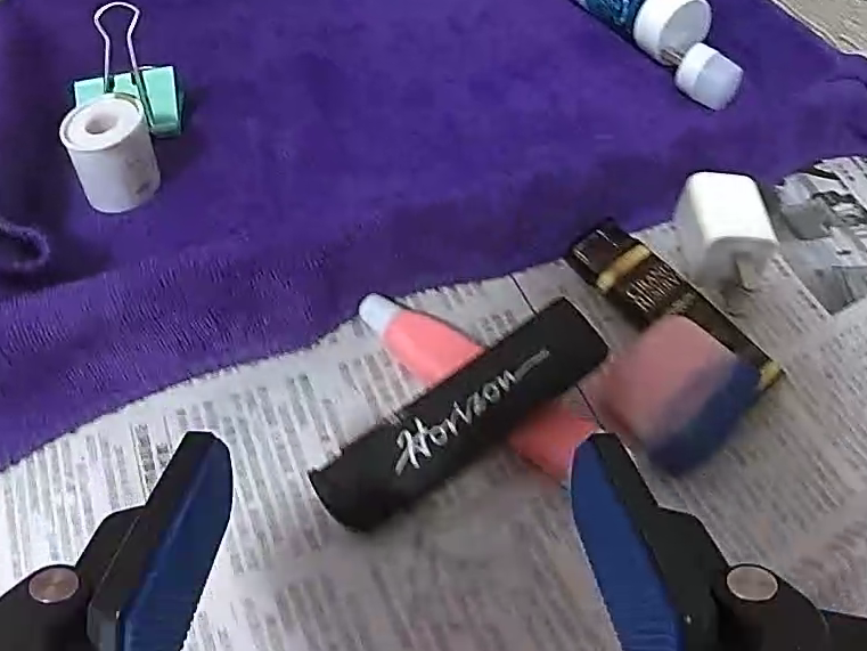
1. In a horizontally flipped copy of this photo, which side would the white charger be on compared with the white tape roll, right or left?
left
2. Which of the black tube or the white charger survives longer if the picture is cropped downward from its top?
the black tube
3. Which side of the white charger needs a block so the black tube can't slide sideways into it, left or right, from the camera's view?
left
4. If the gripper were lined up over the black tube but meant to reach the white tape roll, which way should it shift in the image, left or right?
left
5. Which side of the photo, bottom or top, should a crop start from so that the black tube disappears before the white charger?
bottom
